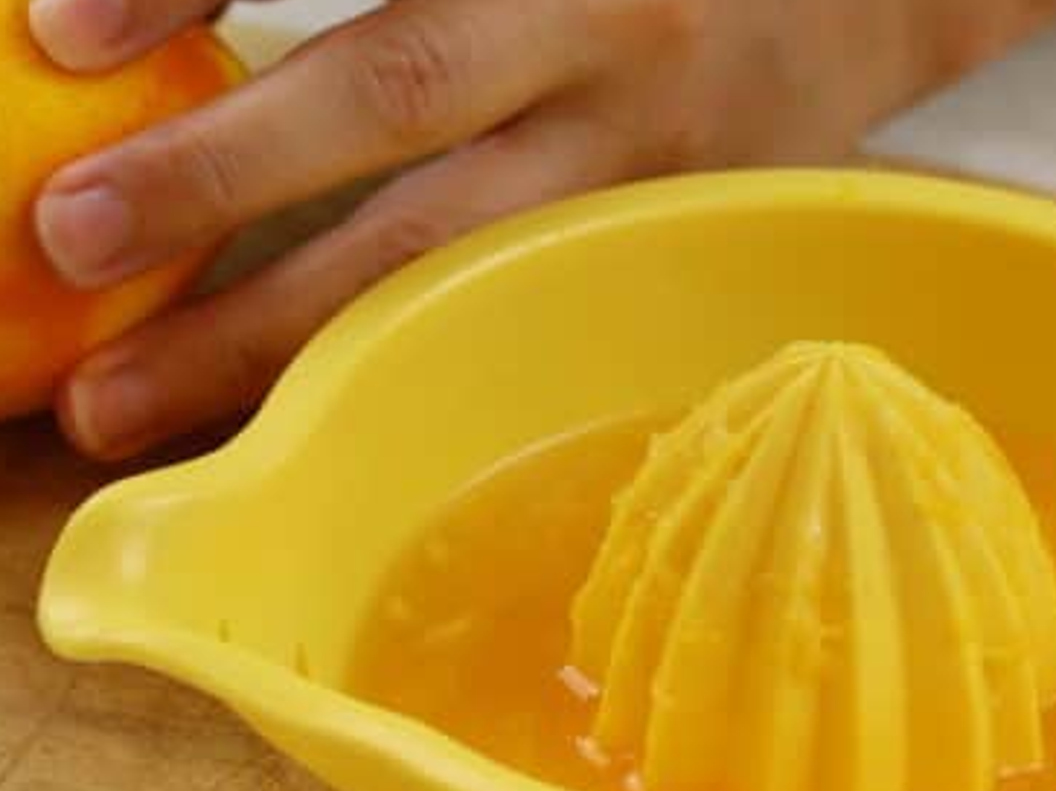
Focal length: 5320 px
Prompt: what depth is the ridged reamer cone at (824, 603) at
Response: 67.7 cm

